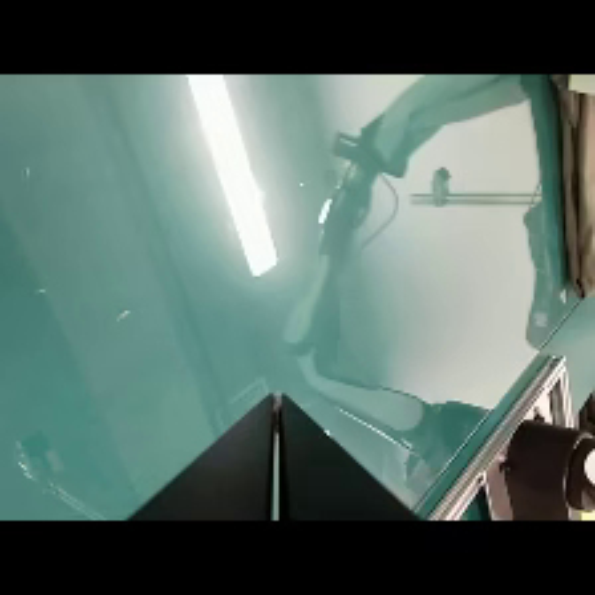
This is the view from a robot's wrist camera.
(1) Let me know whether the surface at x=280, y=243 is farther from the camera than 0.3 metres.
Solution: Yes.
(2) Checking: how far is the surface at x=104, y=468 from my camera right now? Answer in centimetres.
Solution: 39.7 centimetres.
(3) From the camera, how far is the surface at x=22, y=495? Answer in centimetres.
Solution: 36.1 centimetres.
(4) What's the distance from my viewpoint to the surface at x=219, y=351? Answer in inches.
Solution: 17.7 inches.
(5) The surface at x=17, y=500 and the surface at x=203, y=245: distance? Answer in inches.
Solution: 7.6 inches.
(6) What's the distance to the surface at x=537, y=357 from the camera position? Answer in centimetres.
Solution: 82.4 centimetres.
